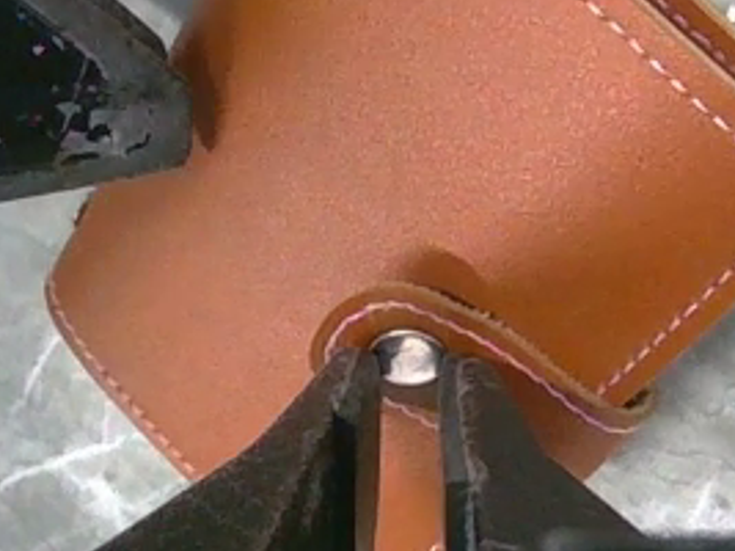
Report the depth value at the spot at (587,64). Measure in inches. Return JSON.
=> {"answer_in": 5.1}
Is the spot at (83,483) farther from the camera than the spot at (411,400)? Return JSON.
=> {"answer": true}
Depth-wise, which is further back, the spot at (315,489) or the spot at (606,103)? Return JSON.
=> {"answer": "spot at (606,103)"}
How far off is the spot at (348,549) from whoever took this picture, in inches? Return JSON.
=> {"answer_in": 4.7}
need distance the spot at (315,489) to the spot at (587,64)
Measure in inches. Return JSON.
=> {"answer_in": 2.2}
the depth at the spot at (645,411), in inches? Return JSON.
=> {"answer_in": 6.1}
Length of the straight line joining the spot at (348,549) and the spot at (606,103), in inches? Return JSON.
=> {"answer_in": 2.1}
